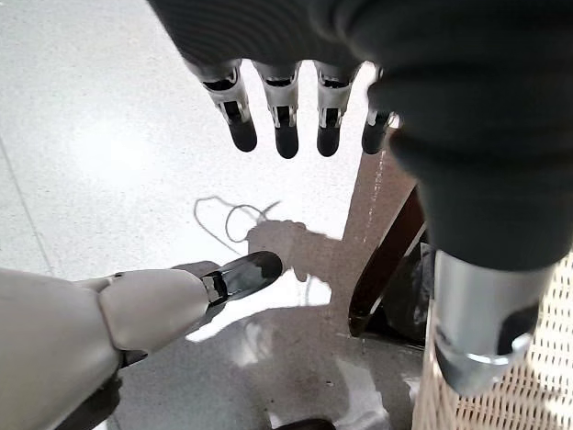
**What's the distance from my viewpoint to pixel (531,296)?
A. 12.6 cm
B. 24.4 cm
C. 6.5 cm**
C

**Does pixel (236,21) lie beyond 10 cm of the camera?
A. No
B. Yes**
A

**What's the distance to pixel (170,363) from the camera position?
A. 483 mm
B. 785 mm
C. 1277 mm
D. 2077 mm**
A

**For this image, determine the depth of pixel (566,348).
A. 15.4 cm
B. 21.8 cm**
B

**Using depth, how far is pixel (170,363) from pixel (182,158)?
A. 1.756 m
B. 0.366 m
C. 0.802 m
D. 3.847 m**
B

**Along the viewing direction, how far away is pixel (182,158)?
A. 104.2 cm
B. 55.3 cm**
B

